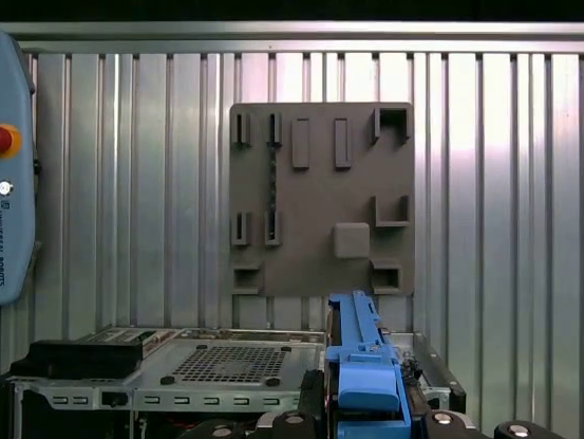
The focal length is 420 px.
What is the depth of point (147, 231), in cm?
47.7
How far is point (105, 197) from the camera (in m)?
0.478
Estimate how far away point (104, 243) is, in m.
0.477
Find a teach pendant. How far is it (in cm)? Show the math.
Location: (12, 167)
Edges: (15, 42), (15, 300)
Span in pixels = 300 - 42 = 258 px
True span: about 27.8 cm
Depth = focal length * true span / span in pixels = 420 * 27.8 / 258 = 45.3 cm
